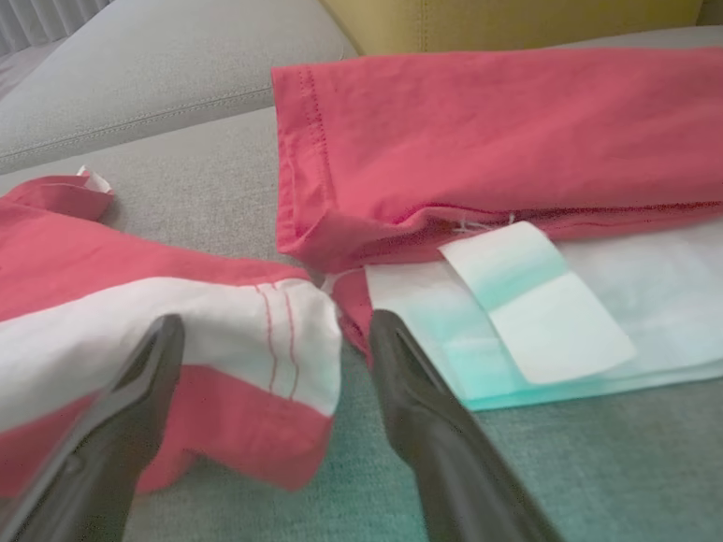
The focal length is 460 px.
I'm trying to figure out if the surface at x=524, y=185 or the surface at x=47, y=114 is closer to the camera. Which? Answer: The surface at x=524, y=185.
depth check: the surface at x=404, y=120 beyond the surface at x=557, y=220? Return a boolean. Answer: True
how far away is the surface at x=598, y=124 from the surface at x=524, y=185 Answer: About 4.5 cm.
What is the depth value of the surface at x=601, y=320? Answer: About 12.9 cm.
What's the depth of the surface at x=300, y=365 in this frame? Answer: About 10.5 cm.
